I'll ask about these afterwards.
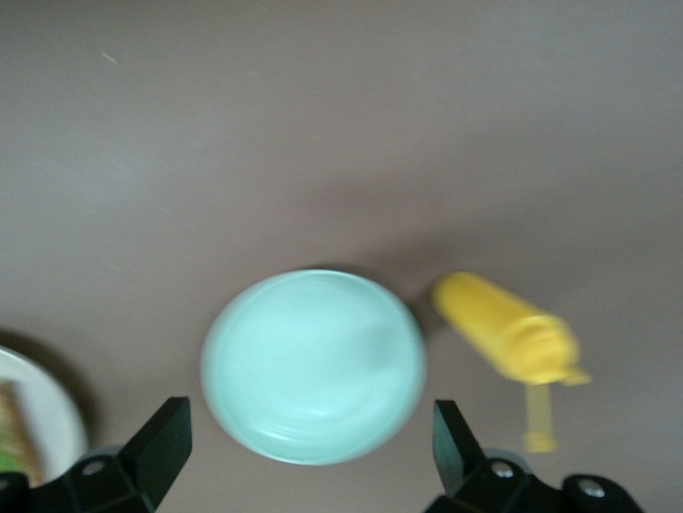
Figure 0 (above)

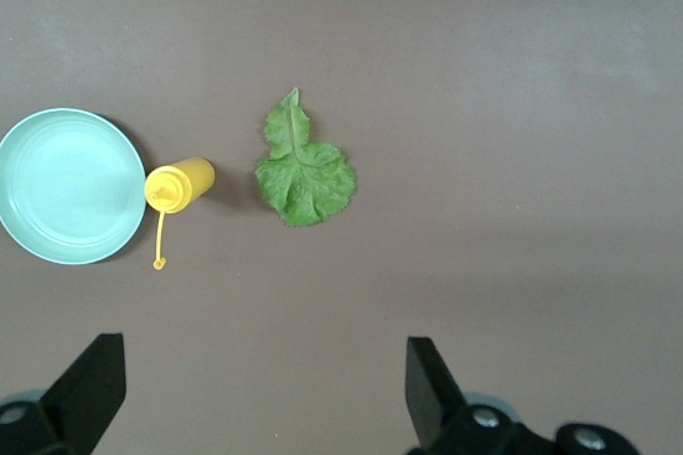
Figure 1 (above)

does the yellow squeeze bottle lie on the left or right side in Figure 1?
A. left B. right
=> A. left
